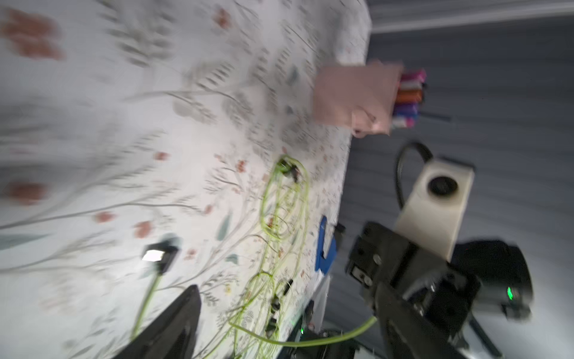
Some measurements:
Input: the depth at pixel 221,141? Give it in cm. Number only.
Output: 17.4
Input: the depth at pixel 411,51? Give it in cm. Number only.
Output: 54.5
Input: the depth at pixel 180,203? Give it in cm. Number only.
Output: 15.1
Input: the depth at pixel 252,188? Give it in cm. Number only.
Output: 22.7
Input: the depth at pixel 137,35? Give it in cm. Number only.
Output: 10.8
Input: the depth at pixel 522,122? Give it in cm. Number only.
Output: 46.6
